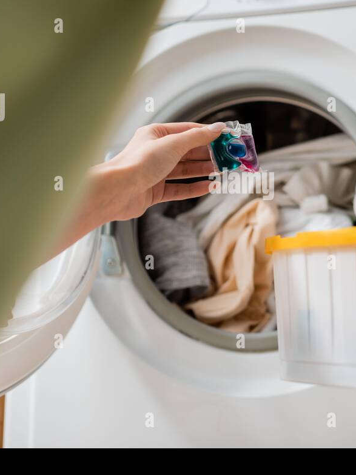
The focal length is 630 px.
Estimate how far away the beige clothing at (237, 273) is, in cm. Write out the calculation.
Endpoints: (269, 200), (224, 329)
Real size ≈ 22.8 cm
Size in the image = sqrt((269 - 224)^2 + (329 - 200)^2) = 137 px
Distance = focal length * real size / size in the image = 630 * 22.8 / 137 = 104.8 cm
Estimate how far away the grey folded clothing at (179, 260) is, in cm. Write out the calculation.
Endpoints: (153, 206), (190, 301)
Real size ≈ 16.7 cm
Size in the image = sqrt((190 - 153)^2 + (301 - 206)^2) = 102 px
Distance = focal length * real size / size in the image = 630 * 16.7 / 102 = 103.1 cm
